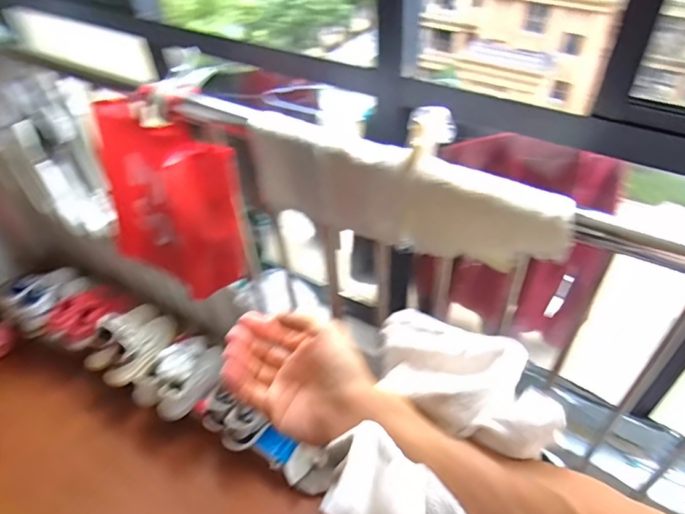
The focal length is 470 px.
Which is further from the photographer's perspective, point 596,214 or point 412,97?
point 412,97

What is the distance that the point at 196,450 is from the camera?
1.533 m

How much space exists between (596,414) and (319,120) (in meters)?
0.965

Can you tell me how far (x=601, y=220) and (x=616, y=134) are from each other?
6.12 inches

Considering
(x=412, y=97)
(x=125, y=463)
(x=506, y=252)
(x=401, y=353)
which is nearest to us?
(x=401, y=353)

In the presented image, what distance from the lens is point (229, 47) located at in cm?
100.6

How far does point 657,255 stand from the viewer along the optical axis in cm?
60.7

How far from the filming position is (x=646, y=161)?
69.4 centimetres

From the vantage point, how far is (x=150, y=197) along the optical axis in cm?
112.7

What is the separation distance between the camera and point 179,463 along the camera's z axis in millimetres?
1507

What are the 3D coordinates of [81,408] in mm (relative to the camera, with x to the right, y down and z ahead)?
(-864, 506, 1637)

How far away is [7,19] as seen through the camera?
4.510 ft

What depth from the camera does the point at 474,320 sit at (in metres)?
1.334

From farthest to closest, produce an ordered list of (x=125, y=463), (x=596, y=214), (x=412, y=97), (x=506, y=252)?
(x=125, y=463) > (x=412, y=97) > (x=506, y=252) > (x=596, y=214)

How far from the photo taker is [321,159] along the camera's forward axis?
827 millimetres

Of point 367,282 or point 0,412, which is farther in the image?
point 0,412

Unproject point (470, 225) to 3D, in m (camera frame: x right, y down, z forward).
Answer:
(0.206, -0.050, 0.735)

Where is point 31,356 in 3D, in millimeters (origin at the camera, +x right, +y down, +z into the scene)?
(-1075, 348, 1732)

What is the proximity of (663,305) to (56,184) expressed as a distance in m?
1.766

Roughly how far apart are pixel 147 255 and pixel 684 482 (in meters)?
1.360

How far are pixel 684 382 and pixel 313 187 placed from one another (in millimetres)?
934

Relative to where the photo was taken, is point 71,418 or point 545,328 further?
point 71,418

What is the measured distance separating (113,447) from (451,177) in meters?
1.411
